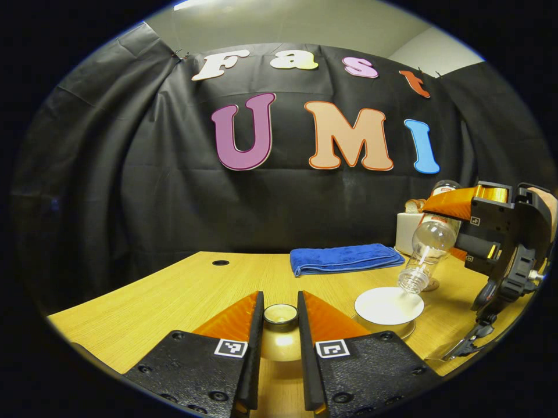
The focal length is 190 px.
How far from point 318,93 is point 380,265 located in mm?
778

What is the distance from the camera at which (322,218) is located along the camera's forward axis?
26.37 inches

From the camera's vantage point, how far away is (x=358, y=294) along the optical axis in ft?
1.04

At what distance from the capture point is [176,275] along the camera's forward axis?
1.325ft

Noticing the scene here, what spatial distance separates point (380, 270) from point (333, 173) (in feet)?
1.36

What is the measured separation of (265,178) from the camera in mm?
665

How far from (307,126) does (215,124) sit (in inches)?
14.30

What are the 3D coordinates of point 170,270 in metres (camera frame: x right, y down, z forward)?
(-0.309, 0.197, 0.439)

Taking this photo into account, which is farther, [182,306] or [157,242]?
[157,242]

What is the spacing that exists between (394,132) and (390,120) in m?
0.07

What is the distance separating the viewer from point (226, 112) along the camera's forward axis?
619 mm

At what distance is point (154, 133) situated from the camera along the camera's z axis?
0.55 m

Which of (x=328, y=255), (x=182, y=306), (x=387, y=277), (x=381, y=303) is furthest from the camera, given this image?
(x=328, y=255)

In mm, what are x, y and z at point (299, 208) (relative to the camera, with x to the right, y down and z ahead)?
(75, -1, 672)

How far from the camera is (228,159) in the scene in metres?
0.65

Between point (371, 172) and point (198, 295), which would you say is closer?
point (198, 295)

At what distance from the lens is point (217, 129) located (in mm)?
639

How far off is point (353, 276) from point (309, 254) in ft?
0.62

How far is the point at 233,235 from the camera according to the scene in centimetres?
68.6

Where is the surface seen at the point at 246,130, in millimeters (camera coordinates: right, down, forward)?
(-118, -324, 617)

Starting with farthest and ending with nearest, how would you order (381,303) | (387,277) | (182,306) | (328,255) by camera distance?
(328,255), (387,277), (182,306), (381,303)

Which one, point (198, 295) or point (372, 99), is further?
point (372, 99)

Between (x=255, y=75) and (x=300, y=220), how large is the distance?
778 millimetres
